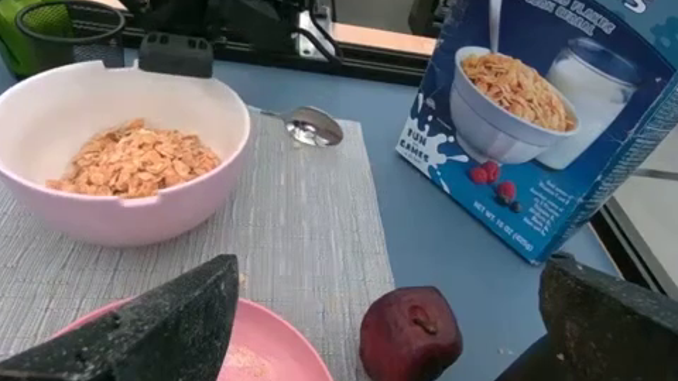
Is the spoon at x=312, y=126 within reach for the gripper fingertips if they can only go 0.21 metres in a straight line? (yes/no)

No.

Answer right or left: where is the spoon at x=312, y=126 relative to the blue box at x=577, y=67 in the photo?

Left.

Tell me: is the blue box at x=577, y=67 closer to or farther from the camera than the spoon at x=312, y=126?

Closer.

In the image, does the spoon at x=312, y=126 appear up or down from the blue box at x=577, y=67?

Down.

